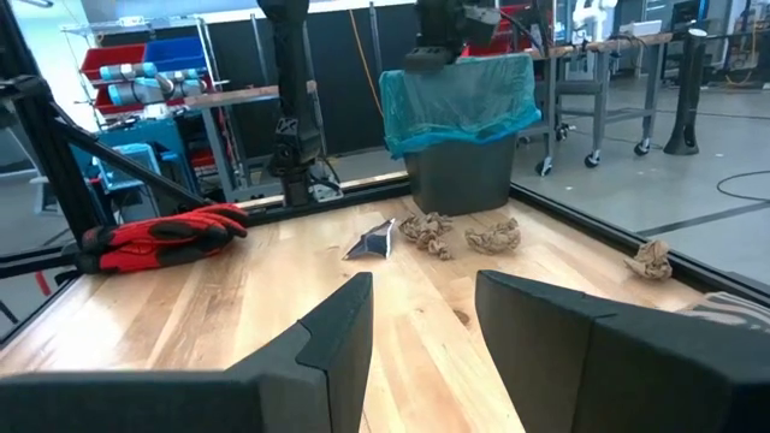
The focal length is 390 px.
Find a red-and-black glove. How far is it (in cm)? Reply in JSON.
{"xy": [169, 231], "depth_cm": 57.5}
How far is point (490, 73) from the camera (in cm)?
56.5
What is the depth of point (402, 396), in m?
0.308
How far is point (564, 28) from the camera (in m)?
3.131
